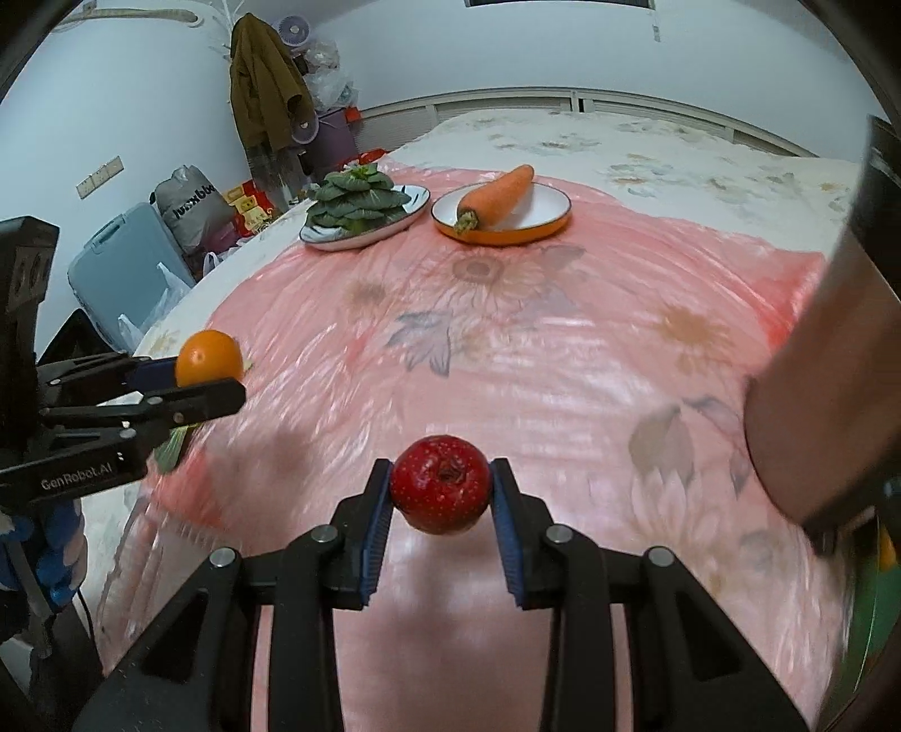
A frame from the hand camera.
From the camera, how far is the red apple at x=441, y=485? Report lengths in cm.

Estimated at 9.7cm.

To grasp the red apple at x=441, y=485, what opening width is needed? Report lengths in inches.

1.2in wide.

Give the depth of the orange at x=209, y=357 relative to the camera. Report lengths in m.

Maybe 0.144m.

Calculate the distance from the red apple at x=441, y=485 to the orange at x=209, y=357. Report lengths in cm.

Best guess: 13.1cm.

